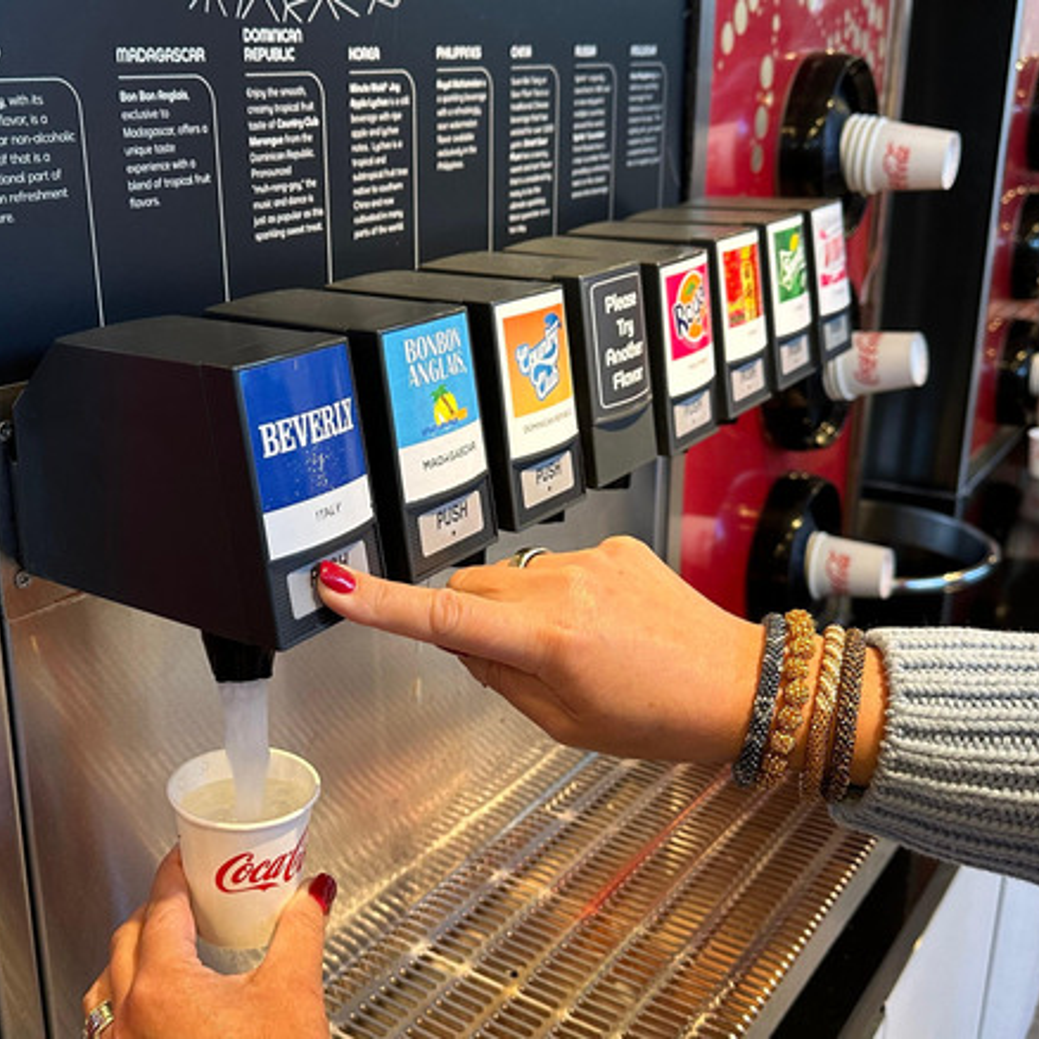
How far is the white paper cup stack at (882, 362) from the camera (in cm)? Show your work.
Opposite edges: (825, 367), (929, 367)
Real size ≈ 11.4 cm
Size in the image = 929 - 825 = 104 px
Focal length ≈ 1380 px
Distance = focal length × real size / size in the image = 1380 × 11.4 / 104 = 151.3 cm
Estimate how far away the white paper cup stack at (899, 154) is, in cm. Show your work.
Opposite edges: (838, 154), (961, 154)
Real size ≈ 12.9 cm
Size in the image = 961 - 838 = 123 px
Distance = focal length × real size / size in the image = 1380 × 12.9 / 123 = 144.7 cm
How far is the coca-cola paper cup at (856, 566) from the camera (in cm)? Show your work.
Opposite edges: (804, 565), (895, 565)
Real size ≈ 10.5 cm
Size in the image = 895 - 804 = 91 px
Distance = focal length × real size / size in the image = 1380 × 10.5 / 91 = 159.2 cm
